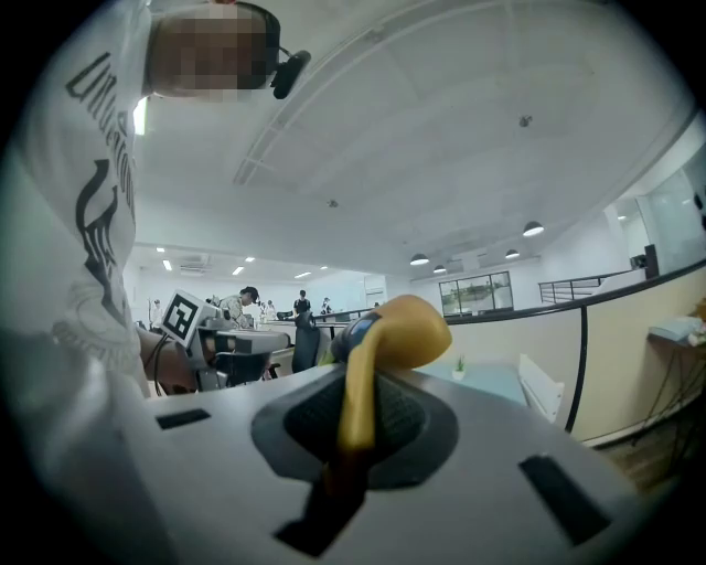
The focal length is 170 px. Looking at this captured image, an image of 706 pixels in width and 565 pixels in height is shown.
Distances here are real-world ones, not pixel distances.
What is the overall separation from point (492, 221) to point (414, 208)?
2.958m

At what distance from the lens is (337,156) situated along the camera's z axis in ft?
8.049

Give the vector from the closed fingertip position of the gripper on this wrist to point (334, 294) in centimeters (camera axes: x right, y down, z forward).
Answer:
(-95.6, 54.5, 628.0)

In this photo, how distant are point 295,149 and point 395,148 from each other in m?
1.677

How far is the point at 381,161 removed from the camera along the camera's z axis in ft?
8.668

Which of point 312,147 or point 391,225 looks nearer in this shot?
point 312,147

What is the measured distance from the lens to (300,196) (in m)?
3.251

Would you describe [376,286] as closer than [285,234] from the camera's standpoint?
No

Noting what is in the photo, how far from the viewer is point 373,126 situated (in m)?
1.961

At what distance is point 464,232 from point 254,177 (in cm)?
627.7

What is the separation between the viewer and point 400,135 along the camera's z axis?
83.26 inches

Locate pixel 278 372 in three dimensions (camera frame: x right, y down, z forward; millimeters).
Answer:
(-904, 1048, 1597)

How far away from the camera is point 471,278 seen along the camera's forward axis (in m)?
6.137

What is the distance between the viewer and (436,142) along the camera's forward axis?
7.276 ft

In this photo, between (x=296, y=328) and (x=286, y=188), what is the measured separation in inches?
110.17

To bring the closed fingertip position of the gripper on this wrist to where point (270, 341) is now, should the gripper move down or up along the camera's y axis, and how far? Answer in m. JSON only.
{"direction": "down", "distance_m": 0.040}

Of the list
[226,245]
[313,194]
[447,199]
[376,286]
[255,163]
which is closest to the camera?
[255,163]

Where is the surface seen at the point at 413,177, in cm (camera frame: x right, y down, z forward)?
(111.3, -211.4, 303.3)

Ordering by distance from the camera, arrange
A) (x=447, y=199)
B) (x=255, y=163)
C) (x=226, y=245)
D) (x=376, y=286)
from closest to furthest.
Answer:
(x=255, y=163) → (x=226, y=245) → (x=447, y=199) → (x=376, y=286)

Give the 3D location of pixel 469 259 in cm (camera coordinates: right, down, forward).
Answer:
(441.3, -76.1, 591.5)

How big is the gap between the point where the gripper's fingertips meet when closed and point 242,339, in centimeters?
19.1

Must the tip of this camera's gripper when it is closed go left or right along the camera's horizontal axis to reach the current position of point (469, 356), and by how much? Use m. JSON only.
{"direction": "right", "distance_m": 0.662}

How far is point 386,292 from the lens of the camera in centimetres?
614.7

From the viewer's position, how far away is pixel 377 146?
2.320 m

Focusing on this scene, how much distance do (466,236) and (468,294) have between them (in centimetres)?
242.1

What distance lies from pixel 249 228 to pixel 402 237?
453.1cm

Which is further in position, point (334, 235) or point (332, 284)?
point (332, 284)
